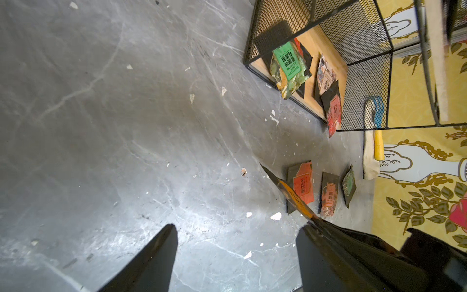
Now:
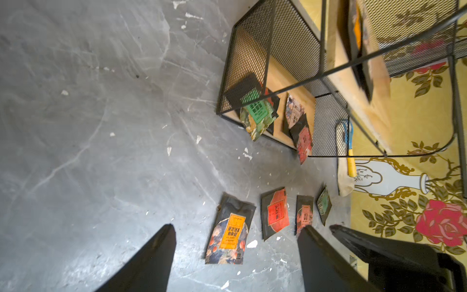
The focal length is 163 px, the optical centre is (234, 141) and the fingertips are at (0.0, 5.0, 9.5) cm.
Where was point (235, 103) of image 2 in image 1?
[265, 52]
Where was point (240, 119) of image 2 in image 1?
[270, 73]
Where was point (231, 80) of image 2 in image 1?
[261, 25]
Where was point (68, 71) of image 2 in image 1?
out of view
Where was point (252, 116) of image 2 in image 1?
[283, 70]
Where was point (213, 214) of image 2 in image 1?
[237, 177]
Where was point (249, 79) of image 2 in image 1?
[282, 27]
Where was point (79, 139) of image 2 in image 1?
[92, 65]
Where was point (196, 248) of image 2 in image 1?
[219, 212]
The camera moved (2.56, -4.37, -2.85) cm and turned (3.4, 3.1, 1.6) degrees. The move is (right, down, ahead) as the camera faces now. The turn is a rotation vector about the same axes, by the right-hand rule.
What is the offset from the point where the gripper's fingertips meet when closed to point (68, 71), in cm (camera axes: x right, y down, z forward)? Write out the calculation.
Same point in image 1: out of view, so can't triangulate
Estimated depth ≈ 15.3 cm
Right of the camera ≈ -15.6 cm
Down from the camera ≈ -6.2 cm
Offset = (right, down, depth) − fingertips = (-15.6, -6.2, 15.3) − (0.0, 5.0, 9.5) = (-15.6, -11.2, 5.8) cm
Between the fingers? no
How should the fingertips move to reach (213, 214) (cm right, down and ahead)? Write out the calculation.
Same point in image 1: (237, 177)
Lens distortion: small, but non-square pixels can throw off triangulation
Estimated depth ≈ 24.4 cm
Right of the camera ≈ -3.1 cm
Down from the camera ≈ 10.2 cm
Offset = (right, down, depth) − fingertips = (-3.1, 10.2, 24.4) − (0.0, 5.0, 9.5) = (-3.1, 5.2, 14.9) cm
Between the fingers? no
